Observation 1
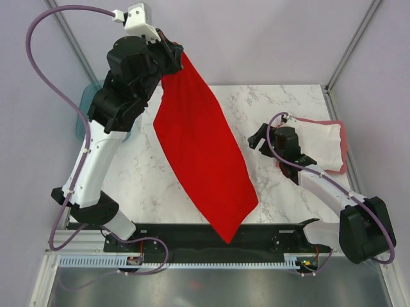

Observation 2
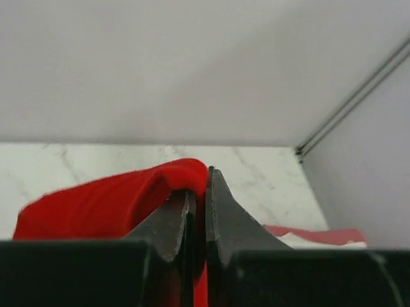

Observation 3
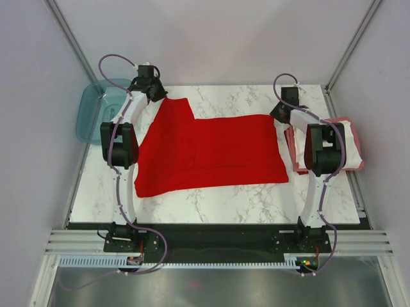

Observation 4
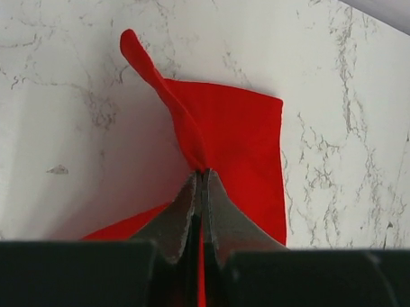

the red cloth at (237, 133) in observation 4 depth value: 250 millimeters
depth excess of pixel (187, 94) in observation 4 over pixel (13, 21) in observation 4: 43 millimeters
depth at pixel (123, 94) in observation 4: 220 millimeters
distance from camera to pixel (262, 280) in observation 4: 32 millimeters
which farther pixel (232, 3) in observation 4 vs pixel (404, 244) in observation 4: Pixel (404, 244) in observation 4
